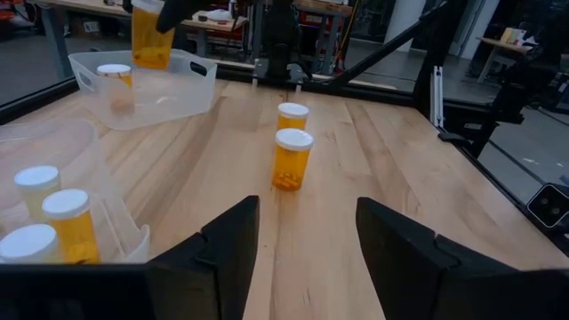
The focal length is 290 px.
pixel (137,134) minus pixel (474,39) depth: -149.4 inches
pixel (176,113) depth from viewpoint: 18.9 inches
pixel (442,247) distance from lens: 2.6 inches
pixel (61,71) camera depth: 94.7 inches
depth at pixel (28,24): 134.0 inches
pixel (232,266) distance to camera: 2.8 inches
